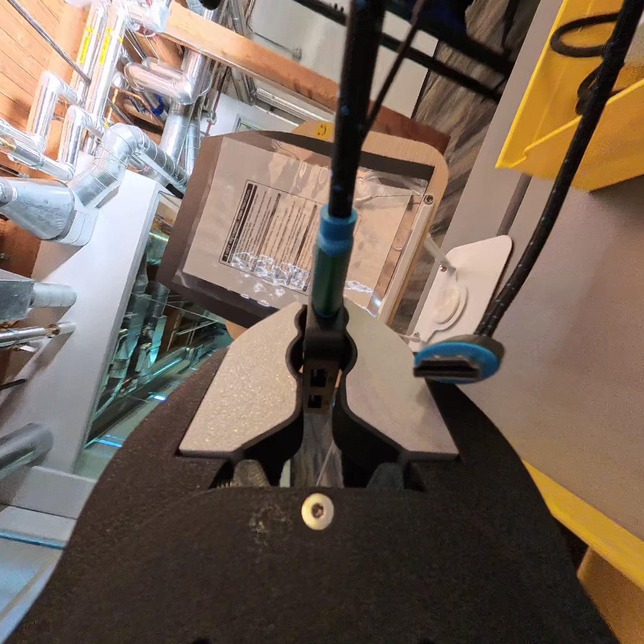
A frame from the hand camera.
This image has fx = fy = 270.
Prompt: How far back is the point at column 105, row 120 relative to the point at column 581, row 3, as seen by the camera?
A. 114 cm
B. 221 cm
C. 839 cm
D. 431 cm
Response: B.

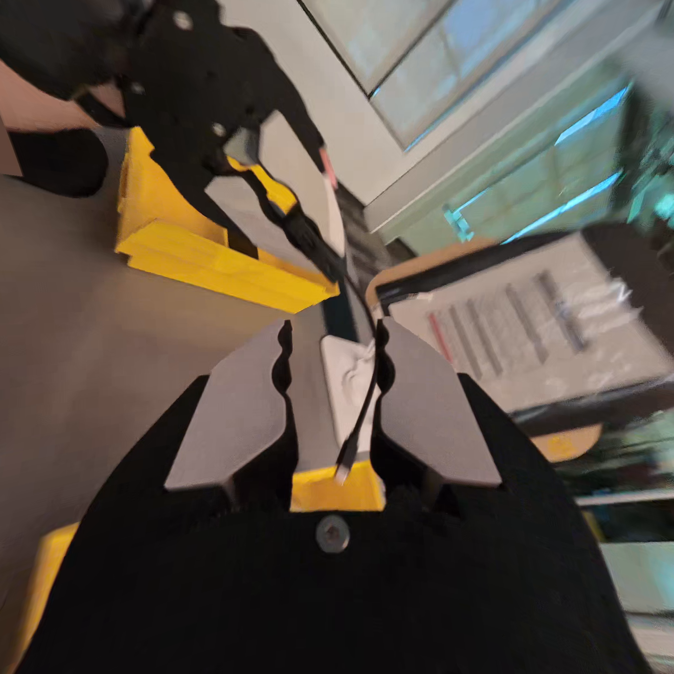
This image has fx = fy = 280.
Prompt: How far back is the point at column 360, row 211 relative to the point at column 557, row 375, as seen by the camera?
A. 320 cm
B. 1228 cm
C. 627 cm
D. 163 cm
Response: A.

